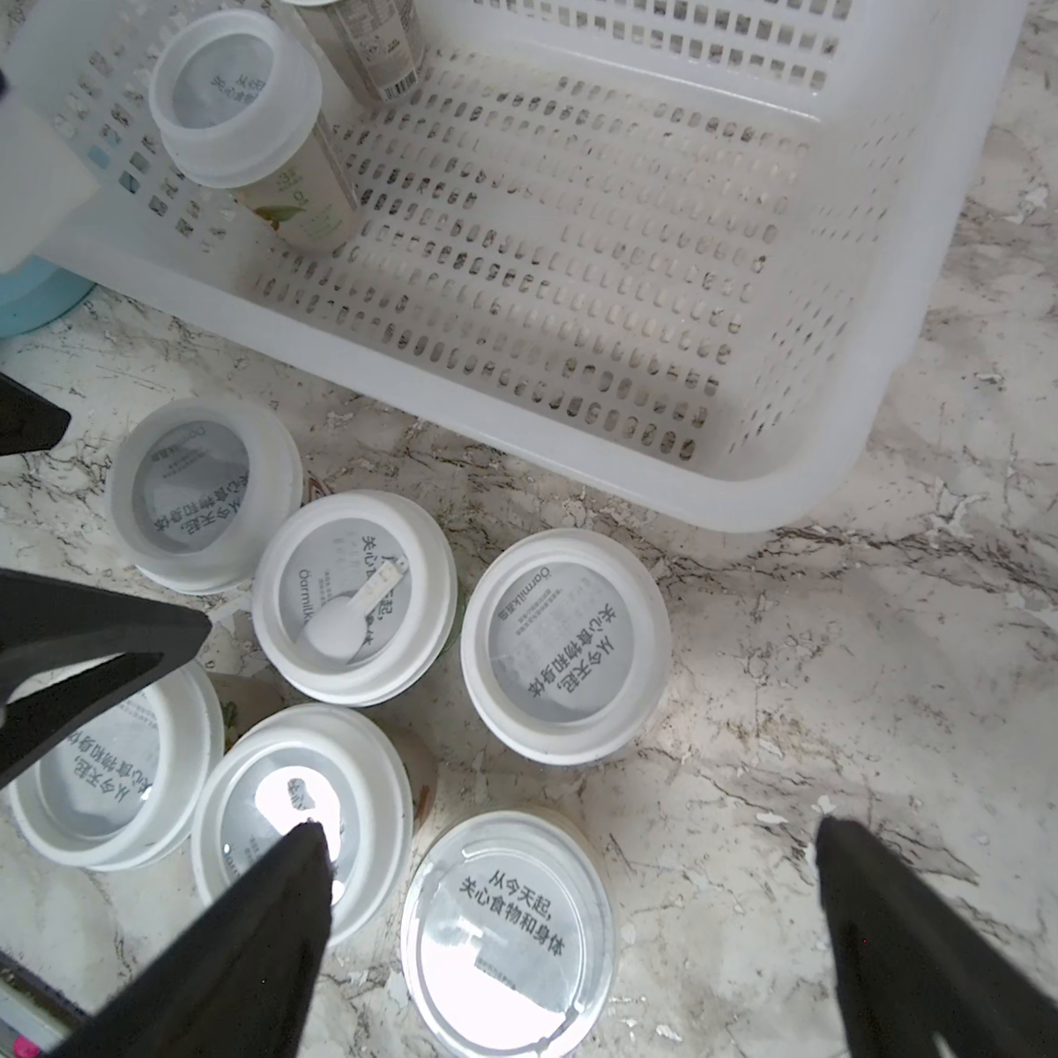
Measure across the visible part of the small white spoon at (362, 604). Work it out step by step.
True size ≈ 4.0 cm
Edge pixels: (319, 651), (400, 564)
Apparent size = sqrt((400 - 319)^2 + (651 - 564)^2) = 119 px
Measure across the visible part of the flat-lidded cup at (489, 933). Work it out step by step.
True size ≈ 6.8 cm
Edge pixels: (400, 933), (614, 933)
Apparent size = 614 - 400 = 214 px
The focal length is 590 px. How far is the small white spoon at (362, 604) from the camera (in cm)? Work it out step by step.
Depth = focal length * true size / apparent size = 590 * 4.0 / 119 = 19.8 cm
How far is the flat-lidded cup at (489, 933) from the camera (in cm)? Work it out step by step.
Depth = focal length * true size / apparent size = 590 * 6.8 / 214 = 18.7 cm
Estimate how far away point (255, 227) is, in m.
0.31
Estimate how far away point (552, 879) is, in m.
0.19
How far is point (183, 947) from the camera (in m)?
0.07
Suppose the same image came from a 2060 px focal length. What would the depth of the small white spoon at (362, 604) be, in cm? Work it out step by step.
Depth = focal length * true size / apparent size = 2060 * 4.0 / 119 = 69.2 cm
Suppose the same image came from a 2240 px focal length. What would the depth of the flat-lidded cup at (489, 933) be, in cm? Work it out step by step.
Depth = focal length * true size / apparent size = 2240 * 6.8 / 214 = 71.2 cm
